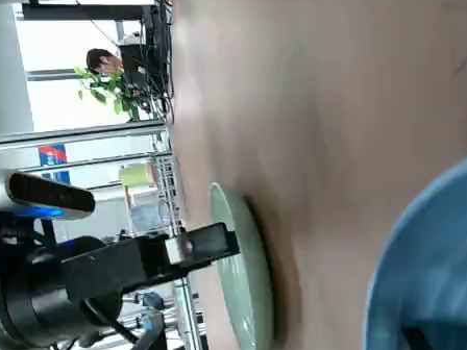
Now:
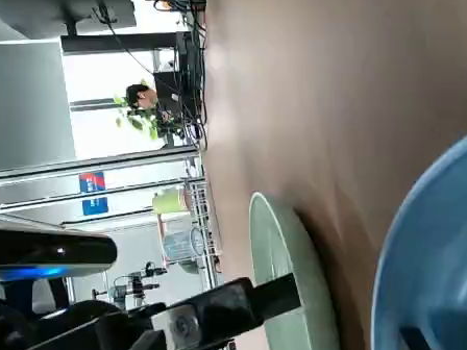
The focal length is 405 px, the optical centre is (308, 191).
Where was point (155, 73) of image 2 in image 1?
[121, 45]
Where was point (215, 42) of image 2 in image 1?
[181, 20]
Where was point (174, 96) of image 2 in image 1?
[140, 69]
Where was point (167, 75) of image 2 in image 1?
[133, 48]
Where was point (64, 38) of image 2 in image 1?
[25, 5]
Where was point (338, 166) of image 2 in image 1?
[280, 136]
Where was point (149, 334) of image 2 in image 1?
on the gripper
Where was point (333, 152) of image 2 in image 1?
[277, 125]
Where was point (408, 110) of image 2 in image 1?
[321, 94]
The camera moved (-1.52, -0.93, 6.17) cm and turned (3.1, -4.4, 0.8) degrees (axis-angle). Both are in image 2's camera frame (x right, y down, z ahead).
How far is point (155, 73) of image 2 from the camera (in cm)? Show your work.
Match in image 1: (121, 45)
Lens distortion: small
Corrected for the turn = (121, 45) rotated by (-3.1, 4.4, -0.8) degrees = (159, 76)
Disparity in x = 159 - 155 = 4 px, too small to triangulate
Depth by eye ≈ 121.9 cm
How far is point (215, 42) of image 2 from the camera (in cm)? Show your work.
Match in image 1: (181, 20)
Lens distortion: small
Corrected for the turn = (181, 20) rotated by (-3.1, 4.4, -0.8) degrees = (215, 50)
Disparity in y = 50 - 42 = 8 px, too small to triangulate
Depth by eye ≈ 67.3 cm
